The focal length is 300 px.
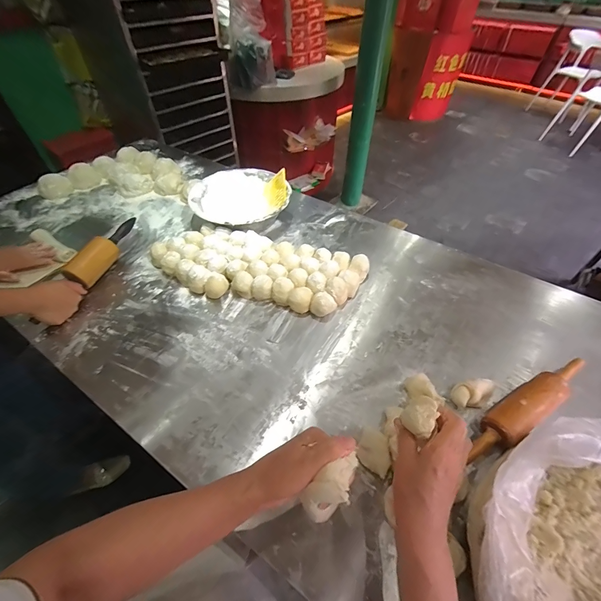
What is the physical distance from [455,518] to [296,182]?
89.56 inches

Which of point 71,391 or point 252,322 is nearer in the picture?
point 252,322

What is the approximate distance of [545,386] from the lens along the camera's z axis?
51.3 centimetres

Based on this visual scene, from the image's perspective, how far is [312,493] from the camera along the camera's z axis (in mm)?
321

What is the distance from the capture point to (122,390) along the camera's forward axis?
55.1 cm

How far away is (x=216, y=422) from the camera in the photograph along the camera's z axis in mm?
516

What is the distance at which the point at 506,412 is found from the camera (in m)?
0.489

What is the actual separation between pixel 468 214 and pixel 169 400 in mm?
2405

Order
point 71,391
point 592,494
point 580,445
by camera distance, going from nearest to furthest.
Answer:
point 580,445 < point 592,494 < point 71,391

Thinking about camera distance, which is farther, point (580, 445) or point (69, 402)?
point (69, 402)

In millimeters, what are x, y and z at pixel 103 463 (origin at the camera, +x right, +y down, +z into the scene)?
(-756, 624, 1149)

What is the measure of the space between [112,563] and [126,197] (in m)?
0.986

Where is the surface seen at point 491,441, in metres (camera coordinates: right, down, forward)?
(0.298, 0.220, 0.469)

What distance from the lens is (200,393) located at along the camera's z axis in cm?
54.9

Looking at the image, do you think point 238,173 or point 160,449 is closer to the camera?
point 160,449

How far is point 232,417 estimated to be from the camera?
0.525 meters

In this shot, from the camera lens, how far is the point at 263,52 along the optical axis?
1587mm

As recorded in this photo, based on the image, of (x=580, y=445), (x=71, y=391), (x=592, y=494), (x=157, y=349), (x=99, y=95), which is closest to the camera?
(x=580, y=445)

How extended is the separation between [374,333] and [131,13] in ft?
5.515

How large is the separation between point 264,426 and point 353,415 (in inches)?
6.16

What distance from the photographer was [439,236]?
2.082 m

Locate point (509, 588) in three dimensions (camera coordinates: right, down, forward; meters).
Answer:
(0.196, 0.271, 0.282)

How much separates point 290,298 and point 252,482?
387mm
